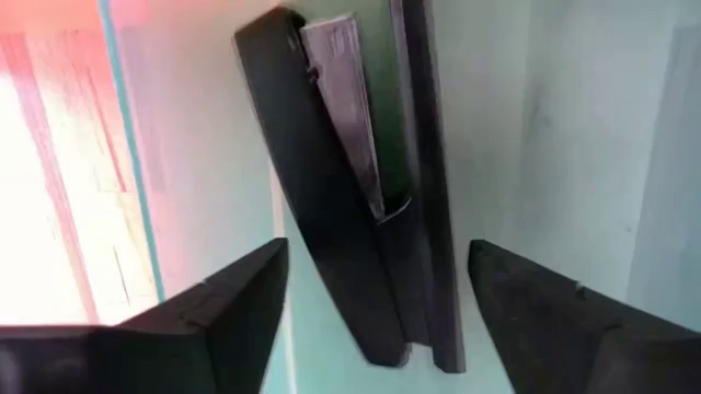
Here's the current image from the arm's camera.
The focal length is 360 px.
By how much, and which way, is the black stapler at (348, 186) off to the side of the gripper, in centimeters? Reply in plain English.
Relative to the jaws, the side-to-side position of the black stapler at (348, 186) is 1.1 centimeters left.
